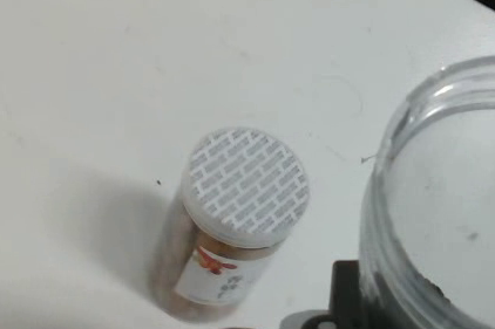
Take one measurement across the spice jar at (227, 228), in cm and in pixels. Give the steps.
True span ≈ 5.7 cm
Edges: (177, 193), (269, 258)
Span in pixels = √((269 − 177)² + (258 − 193)²) = 113 px
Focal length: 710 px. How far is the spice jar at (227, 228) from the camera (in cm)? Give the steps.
Distance from the camera = focal length × true span / span in pixels = 710 × 5.7 / 113 = 35.8 cm
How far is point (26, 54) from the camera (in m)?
0.48
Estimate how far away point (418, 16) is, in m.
0.68
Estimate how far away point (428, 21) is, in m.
0.68
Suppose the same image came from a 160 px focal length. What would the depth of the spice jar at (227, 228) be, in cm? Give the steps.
Distance from the camera = focal length × true span / span in pixels = 160 × 5.7 / 113 = 8.1 cm
